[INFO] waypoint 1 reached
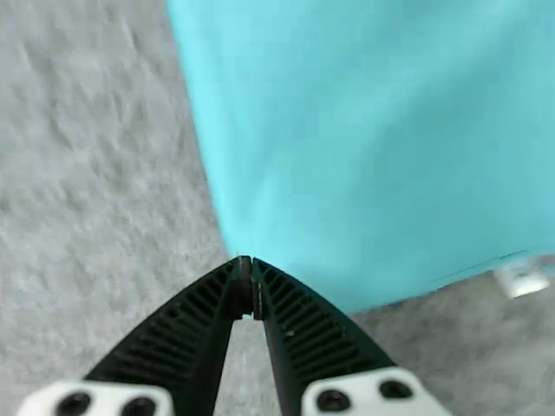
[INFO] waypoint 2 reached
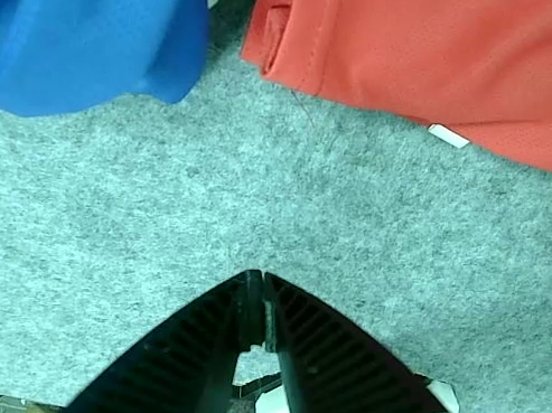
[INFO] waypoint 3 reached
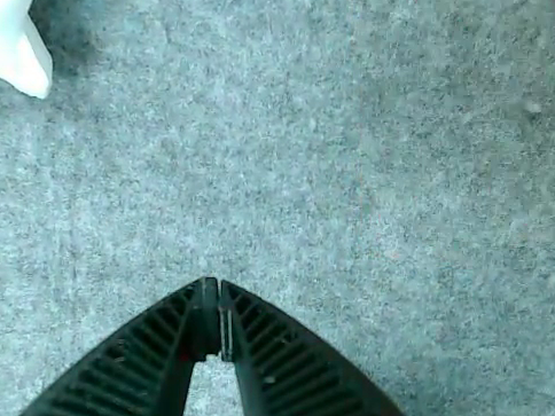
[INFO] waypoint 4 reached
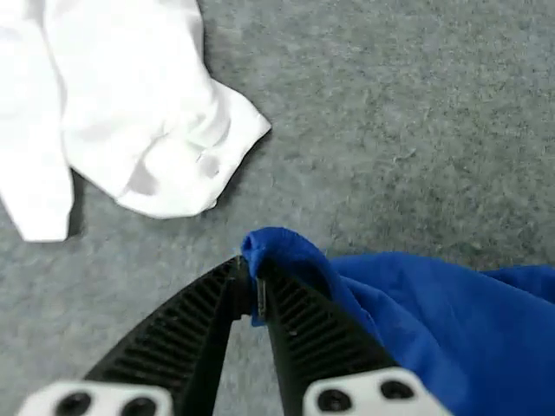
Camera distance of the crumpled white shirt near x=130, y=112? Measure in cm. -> The crumpled white shirt near x=130, y=112 sits about 26.2cm away.
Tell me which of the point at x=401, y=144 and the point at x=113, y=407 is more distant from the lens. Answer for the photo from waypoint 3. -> The farther one is the point at x=401, y=144.
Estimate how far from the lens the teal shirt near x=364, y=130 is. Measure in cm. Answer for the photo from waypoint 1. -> Close to 17.7cm.
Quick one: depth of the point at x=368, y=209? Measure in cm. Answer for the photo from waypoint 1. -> That's 17.7cm.
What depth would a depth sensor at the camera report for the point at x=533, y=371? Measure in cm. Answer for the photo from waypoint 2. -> That's 26.1cm.
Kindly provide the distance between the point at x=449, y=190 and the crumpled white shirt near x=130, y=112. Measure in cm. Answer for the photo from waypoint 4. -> 22.0cm
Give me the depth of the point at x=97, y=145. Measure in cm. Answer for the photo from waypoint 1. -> It's roughly 17.8cm from the lens.
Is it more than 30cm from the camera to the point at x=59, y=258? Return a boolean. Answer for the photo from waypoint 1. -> False
